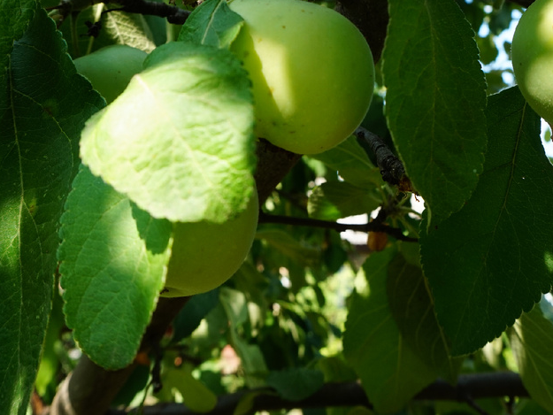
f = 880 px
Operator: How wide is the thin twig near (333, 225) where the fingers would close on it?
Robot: 0.4 cm.
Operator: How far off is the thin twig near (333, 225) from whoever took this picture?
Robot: 41.8 cm.
